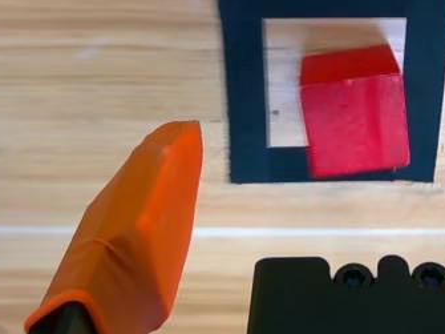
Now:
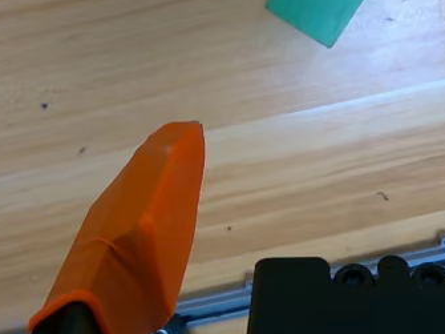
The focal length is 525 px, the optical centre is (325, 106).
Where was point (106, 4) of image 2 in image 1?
out of view
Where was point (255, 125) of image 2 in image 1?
out of view
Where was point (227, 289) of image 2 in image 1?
out of view
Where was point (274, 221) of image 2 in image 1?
out of view
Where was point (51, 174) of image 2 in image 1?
out of view
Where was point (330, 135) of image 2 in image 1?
out of view
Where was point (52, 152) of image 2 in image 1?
out of view
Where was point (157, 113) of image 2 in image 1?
out of view
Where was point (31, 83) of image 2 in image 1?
out of view
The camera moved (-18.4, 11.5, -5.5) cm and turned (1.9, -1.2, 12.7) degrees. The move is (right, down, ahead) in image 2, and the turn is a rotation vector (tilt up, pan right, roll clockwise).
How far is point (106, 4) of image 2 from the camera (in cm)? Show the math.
Match in image 1: out of view, so can't triangulate
Depth by eye ≈ 29.4 cm
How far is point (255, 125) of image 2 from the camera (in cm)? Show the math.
Match in image 1: out of view, so can't triangulate
Depth by eye ≈ 32.3 cm
